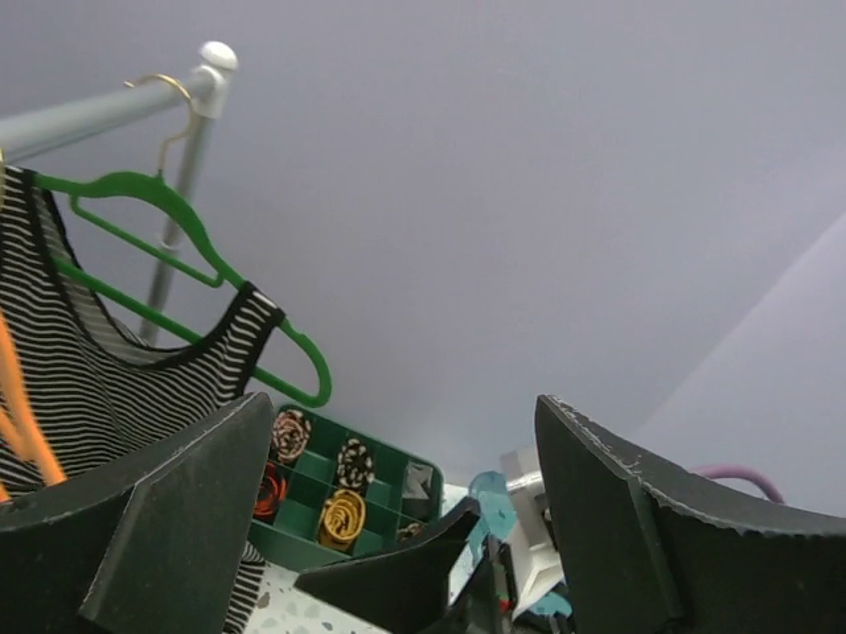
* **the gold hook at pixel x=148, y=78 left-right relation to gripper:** Left
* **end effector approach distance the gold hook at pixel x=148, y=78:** 12.3 in
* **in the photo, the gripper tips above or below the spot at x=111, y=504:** Above
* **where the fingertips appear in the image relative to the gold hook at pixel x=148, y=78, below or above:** Below
